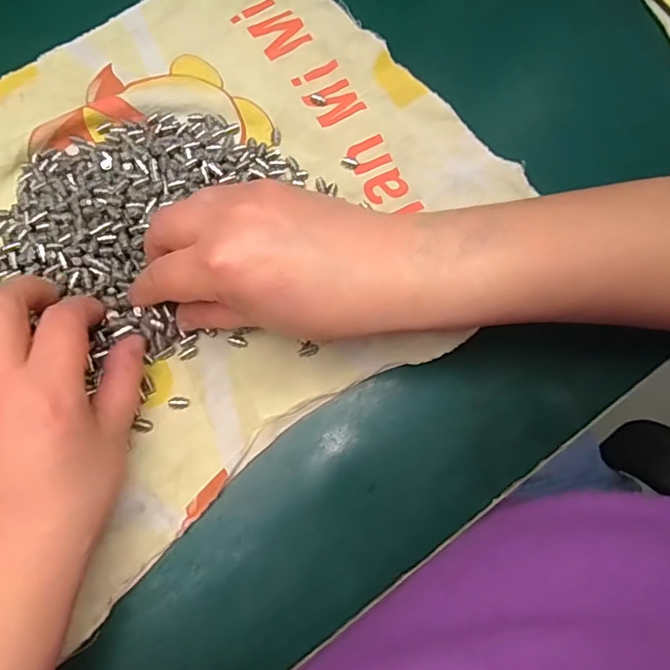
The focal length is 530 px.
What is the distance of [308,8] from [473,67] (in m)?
0.235

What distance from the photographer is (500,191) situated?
1.036 feet

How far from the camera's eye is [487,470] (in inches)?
11.41

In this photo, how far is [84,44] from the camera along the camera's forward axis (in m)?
0.310

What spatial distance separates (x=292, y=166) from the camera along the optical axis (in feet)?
1.012

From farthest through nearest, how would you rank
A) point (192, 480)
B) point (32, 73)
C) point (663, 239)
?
point (32, 73) > point (192, 480) > point (663, 239)

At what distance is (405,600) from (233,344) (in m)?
0.148

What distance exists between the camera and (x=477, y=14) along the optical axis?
476 mm

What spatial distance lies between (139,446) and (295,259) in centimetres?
13.6

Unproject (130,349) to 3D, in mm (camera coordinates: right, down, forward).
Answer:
(-103, 6, 257)

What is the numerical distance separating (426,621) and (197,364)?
6.35 inches

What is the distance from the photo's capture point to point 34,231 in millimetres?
271

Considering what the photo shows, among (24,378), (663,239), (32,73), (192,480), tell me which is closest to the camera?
(24,378)

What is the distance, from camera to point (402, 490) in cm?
28.0

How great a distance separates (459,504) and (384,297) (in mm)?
126

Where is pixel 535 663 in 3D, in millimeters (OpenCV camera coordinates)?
(76, 125, 225)

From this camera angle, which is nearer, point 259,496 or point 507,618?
point 507,618

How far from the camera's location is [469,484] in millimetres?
286

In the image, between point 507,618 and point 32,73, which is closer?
point 507,618

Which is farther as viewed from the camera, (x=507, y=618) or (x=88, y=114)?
(x=88, y=114)

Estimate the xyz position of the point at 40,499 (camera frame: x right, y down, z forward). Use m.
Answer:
(-0.114, 0.063, 0.201)

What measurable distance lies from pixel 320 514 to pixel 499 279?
0.145 metres

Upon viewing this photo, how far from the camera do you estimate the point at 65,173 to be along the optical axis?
0.283 meters
